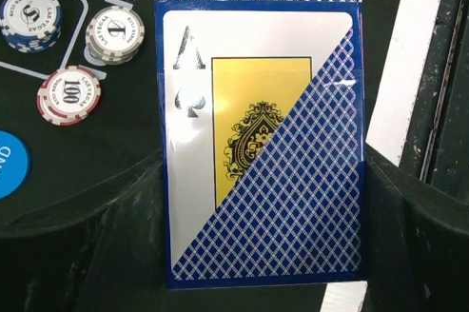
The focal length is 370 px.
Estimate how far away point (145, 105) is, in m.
0.291
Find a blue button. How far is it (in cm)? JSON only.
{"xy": [4, 154], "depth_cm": 26.6}
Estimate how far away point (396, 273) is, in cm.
9.0
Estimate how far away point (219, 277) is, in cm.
11.7
